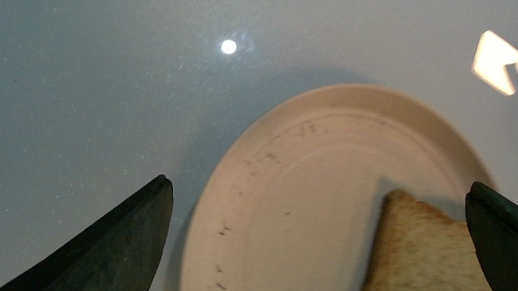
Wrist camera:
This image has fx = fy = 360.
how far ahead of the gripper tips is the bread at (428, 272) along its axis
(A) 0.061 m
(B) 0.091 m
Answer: A
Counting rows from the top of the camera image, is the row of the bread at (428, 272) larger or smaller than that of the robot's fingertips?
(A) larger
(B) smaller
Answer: A
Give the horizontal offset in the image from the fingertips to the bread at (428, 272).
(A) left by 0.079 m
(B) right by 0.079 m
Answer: B
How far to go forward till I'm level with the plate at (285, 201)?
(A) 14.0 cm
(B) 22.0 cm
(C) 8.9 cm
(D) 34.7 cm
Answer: C
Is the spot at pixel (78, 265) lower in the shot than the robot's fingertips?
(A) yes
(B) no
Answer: A
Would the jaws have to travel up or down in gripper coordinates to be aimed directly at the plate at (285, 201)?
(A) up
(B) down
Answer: B
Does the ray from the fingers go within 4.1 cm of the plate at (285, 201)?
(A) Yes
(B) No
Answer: B
